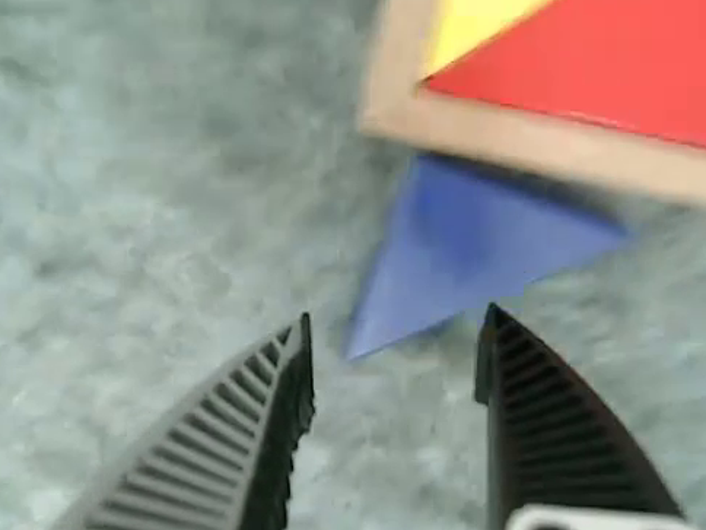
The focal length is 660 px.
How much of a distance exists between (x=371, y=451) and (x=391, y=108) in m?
0.08

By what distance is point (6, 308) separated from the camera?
0.521ft

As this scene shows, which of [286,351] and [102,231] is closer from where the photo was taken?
[286,351]

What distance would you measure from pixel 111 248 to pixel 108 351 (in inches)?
1.01

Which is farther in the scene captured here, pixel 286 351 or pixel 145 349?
pixel 145 349

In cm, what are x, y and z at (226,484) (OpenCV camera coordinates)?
(-1.6, 2.8, 8.7)

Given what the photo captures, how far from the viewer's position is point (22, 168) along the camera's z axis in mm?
148

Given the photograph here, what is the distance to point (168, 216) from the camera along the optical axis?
14.7 centimetres

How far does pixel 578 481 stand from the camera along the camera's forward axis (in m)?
0.09

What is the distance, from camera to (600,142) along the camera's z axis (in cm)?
12.1

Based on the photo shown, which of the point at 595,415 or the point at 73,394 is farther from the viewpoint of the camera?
the point at 73,394

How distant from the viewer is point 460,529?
168 mm

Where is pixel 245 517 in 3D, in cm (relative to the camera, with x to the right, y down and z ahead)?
(-1.3, 3.1, 8.4)

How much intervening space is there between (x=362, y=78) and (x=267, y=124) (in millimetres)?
22

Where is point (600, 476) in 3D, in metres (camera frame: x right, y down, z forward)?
(0.032, 0.027, 0.087)

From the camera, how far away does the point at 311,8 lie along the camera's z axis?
131mm

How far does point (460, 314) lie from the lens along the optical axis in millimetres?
147

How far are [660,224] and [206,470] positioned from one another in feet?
0.32

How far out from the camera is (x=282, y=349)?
0.372 ft

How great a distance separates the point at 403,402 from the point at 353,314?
0.081ft

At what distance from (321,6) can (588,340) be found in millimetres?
90
